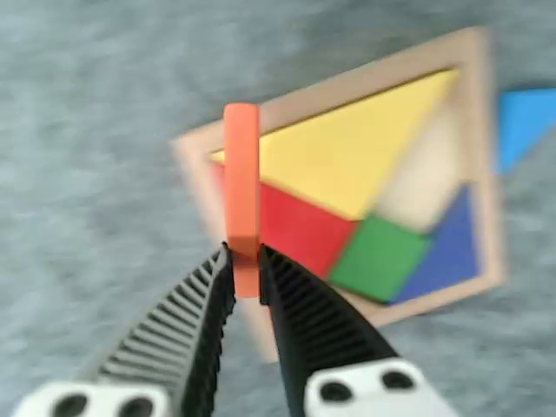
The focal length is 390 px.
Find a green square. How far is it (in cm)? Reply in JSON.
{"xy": [383, 252], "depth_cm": 18.1}
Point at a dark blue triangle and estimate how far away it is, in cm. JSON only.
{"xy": [448, 264], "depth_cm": 18.3}
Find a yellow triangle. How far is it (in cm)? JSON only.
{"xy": [334, 158], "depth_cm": 16.8}
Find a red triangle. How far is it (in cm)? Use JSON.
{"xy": [301, 230], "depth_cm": 17.7}
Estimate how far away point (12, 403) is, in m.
0.217
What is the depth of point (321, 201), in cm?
17.3
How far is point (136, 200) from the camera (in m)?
0.176
